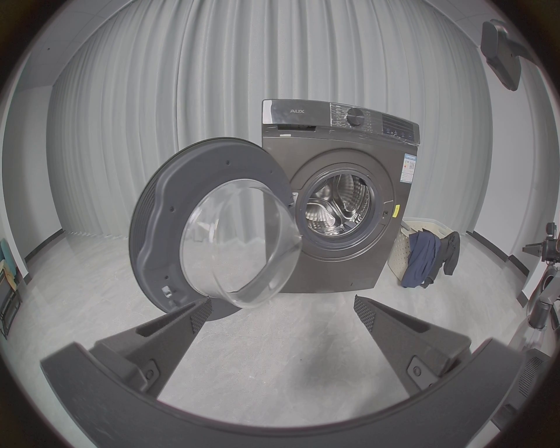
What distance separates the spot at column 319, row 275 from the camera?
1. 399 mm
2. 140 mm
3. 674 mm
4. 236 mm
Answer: 3. 674 mm
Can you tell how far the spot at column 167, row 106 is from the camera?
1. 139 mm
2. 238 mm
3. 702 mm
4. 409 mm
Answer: 3. 702 mm
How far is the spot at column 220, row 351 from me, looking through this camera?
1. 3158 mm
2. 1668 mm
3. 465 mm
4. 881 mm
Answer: 3. 465 mm
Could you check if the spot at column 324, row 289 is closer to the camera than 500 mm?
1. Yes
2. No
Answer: 2. No
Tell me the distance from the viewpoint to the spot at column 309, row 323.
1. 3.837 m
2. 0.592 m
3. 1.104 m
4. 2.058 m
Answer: 2. 0.592 m
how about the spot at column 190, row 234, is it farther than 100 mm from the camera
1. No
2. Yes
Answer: 2. Yes
